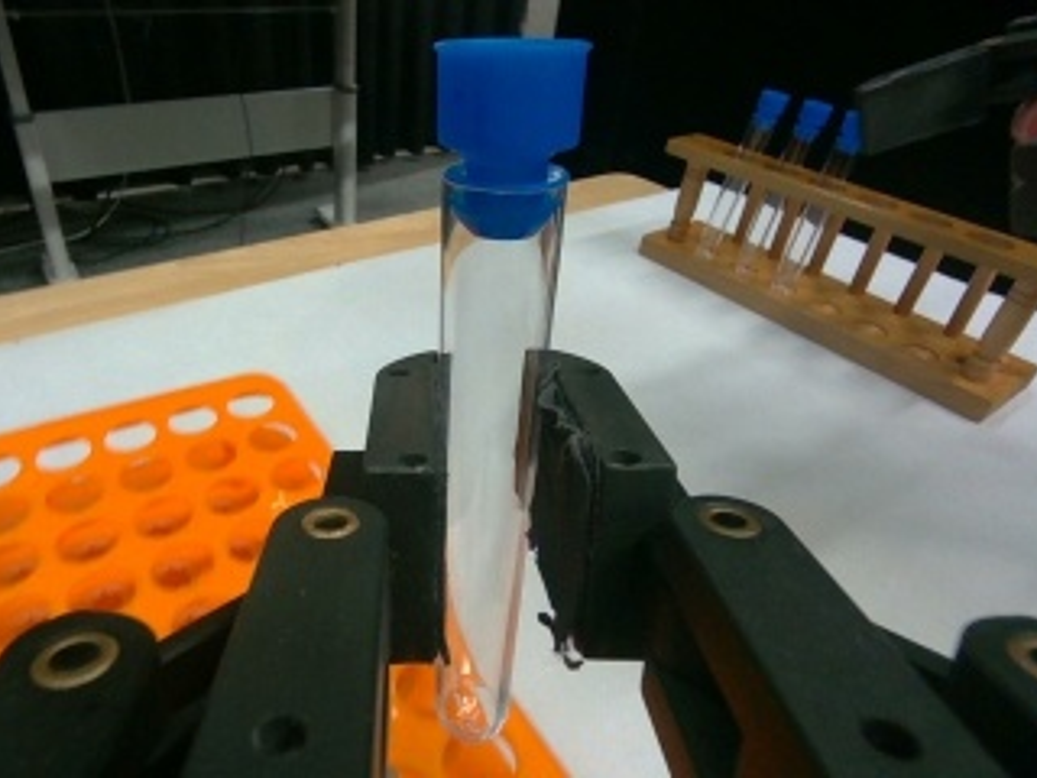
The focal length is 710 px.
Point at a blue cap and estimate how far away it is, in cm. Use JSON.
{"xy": [510, 79], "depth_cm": 6.0}
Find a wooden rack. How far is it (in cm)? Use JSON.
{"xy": [964, 371], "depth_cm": 38.7}
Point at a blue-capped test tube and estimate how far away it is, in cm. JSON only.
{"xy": [772, 105], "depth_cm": 43.2}
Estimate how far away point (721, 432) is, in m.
0.35
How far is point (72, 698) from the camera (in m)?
0.05
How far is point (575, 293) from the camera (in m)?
0.47
